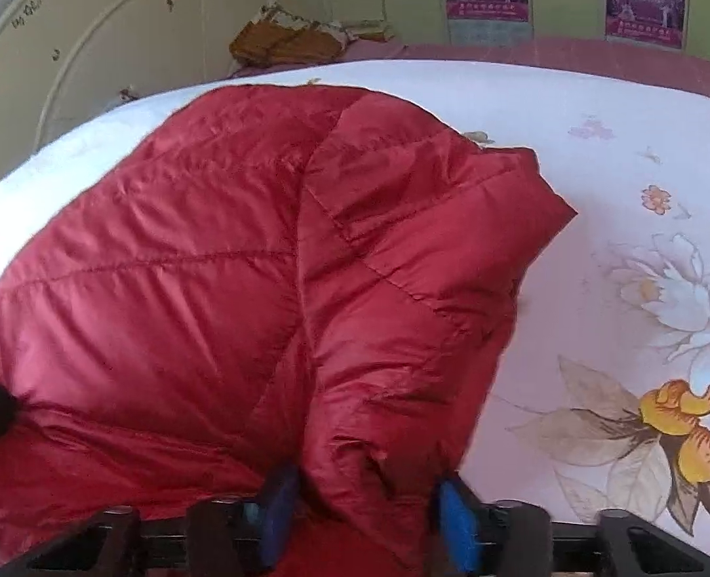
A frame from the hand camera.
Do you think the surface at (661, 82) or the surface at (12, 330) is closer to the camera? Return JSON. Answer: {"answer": "surface at (12, 330)"}
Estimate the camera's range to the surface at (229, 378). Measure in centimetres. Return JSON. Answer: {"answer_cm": 14.4}
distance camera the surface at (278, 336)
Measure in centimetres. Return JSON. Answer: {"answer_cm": 14.9}
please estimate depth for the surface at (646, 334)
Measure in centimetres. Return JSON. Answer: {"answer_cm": 19.2}
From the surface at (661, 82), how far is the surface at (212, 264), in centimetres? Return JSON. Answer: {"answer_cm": 154.1}
